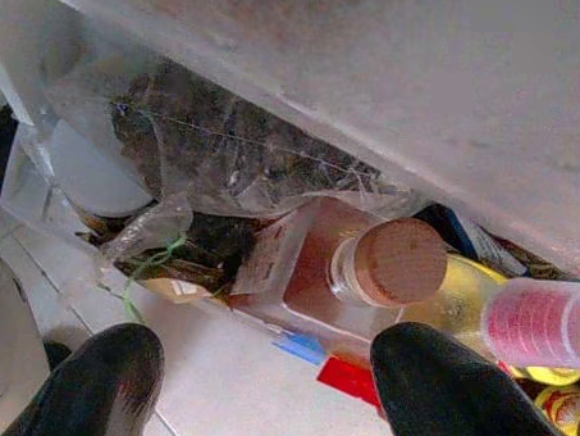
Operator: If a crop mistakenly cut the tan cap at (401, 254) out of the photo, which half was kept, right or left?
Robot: left
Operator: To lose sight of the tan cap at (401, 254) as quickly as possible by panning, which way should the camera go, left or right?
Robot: left
